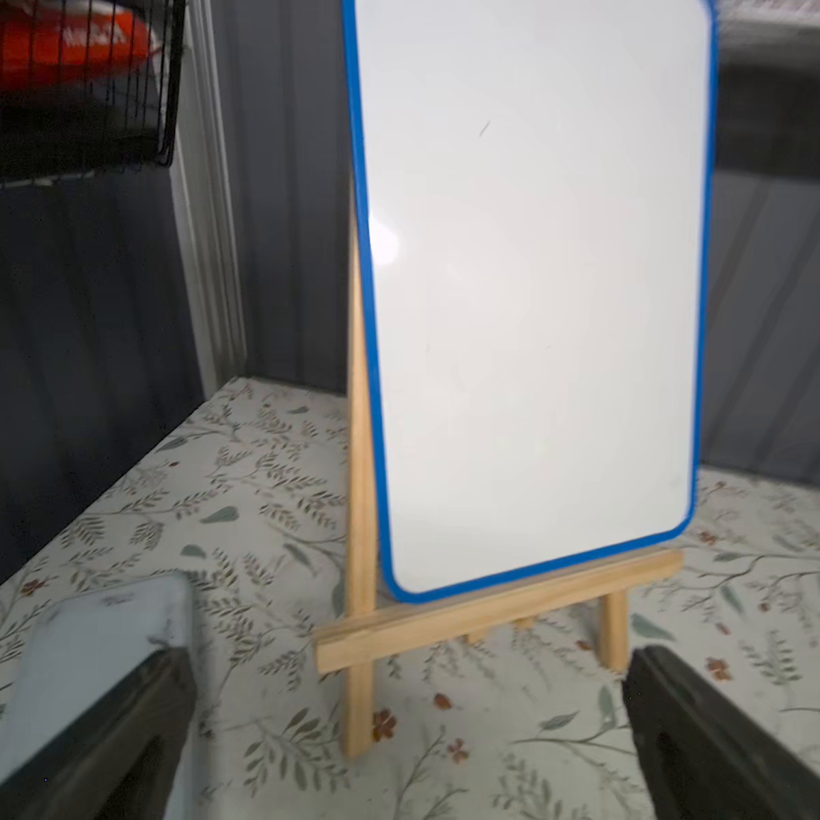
The distance from the camera to the blue-framed whiteboard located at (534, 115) is 0.235 m.
In the wrist camera view, aligning the jaws with the blue-framed whiteboard takes a move of 0.066 m right and 0.107 m up.
